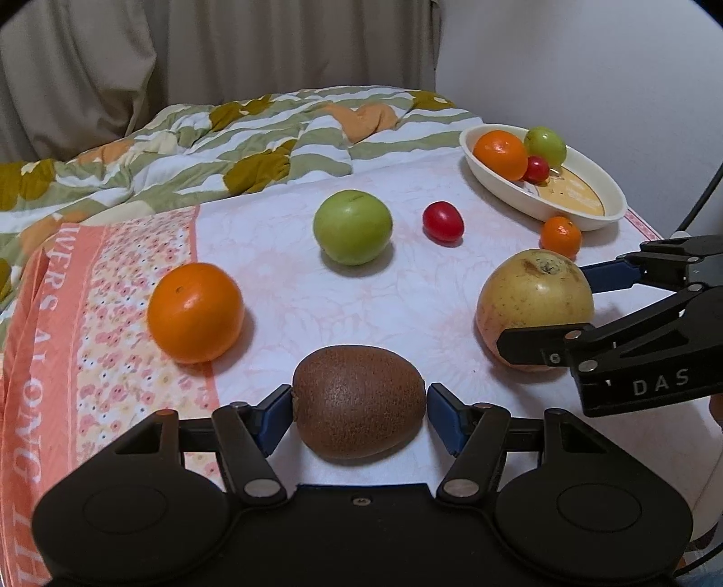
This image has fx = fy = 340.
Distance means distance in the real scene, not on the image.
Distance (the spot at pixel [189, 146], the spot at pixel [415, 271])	878 millimeters
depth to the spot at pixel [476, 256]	247 millimeters
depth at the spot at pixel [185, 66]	854 millimeters
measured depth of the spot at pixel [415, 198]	291 millimeters
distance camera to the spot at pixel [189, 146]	779 millimeters
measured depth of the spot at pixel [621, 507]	43 millimeters
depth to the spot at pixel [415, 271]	235 millimeters
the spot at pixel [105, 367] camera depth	178 millimeters
